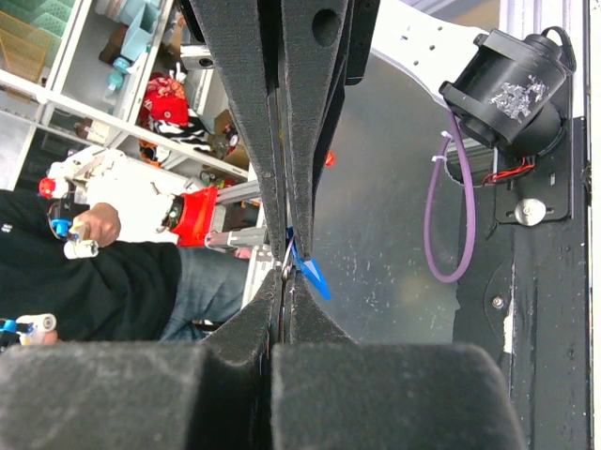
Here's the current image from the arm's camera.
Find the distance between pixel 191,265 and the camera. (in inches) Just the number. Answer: 41.1
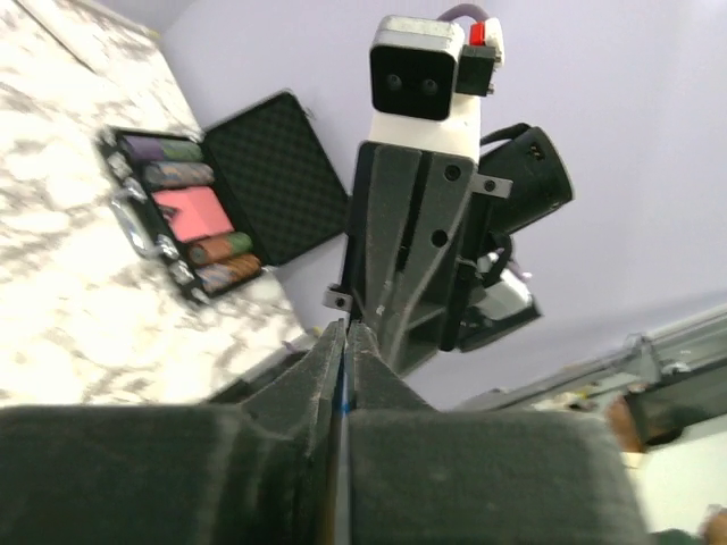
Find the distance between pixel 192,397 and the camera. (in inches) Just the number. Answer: 24.2
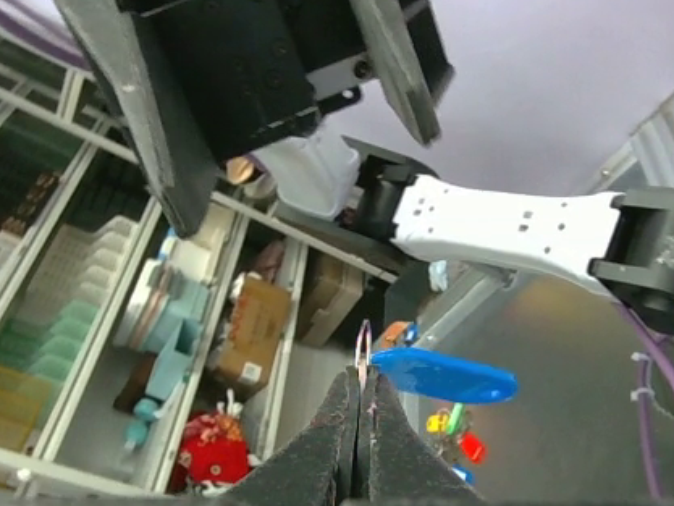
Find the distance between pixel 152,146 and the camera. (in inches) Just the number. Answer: 5.8
